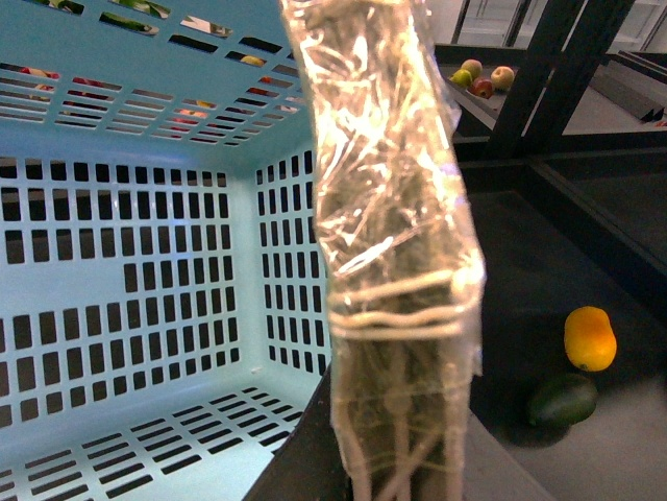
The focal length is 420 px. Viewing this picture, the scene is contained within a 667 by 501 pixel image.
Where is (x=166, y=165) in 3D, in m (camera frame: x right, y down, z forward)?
(-0.127, -0.068, 0.315)

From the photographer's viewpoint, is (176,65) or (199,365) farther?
(199,365)

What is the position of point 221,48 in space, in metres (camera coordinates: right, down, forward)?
(-0.052, -0.096, 0.191)

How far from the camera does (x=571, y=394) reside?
0.526m

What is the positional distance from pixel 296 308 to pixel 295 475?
0.275 m

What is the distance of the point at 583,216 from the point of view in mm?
860

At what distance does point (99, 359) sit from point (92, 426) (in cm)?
4.7

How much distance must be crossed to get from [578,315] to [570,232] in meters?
0.297

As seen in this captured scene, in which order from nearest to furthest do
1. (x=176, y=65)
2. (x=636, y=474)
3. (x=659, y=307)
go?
(x=176, y=65)
(x=636, y=474)
(x=659, y=307)

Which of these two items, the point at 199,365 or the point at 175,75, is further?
the point at 199,365

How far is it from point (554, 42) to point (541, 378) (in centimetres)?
65.7

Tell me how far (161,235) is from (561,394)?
511mm

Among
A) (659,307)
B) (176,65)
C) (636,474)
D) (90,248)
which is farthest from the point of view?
(659,307)

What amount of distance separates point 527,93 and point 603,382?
2.024 ft

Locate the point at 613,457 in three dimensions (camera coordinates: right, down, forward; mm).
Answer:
(345, 249, 508)

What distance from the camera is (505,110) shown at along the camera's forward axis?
939 millimetres

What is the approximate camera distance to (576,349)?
2.007ft

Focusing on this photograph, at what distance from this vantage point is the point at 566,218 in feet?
2.935

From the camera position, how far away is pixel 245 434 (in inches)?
11.24

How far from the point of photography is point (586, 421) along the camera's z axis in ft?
1.786

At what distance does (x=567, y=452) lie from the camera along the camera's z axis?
1.655 ft

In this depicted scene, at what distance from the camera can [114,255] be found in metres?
0.309

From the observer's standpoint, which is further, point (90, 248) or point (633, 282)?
point (633, 282)
